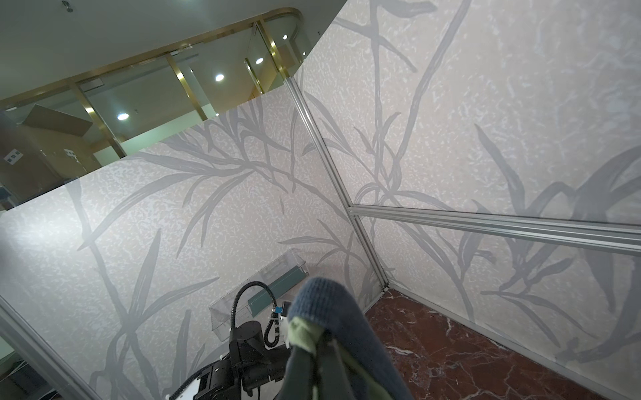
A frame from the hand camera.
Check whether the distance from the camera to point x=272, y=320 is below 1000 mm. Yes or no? Yes.
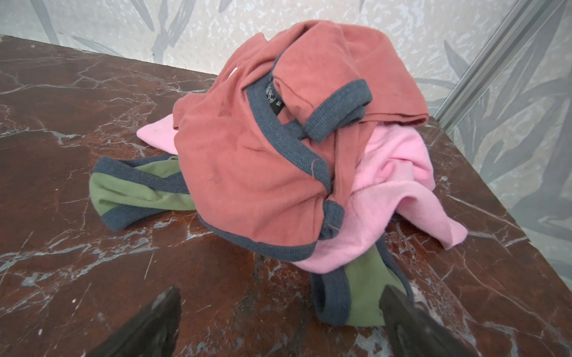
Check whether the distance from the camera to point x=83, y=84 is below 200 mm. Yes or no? No.
